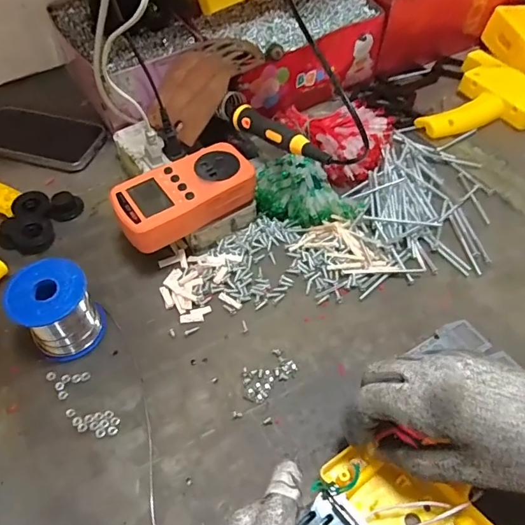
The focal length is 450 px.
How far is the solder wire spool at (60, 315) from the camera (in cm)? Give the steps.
Opposite edges: (30, 263), (77, 358)
True span ≈ 8.9 cm
Apparent span = √((77 - 30)² + (358 - 263)²) = 106 px
Distance = focal length × true span / apparent span = 450 × 8.9 / 106 = 37.8 cm
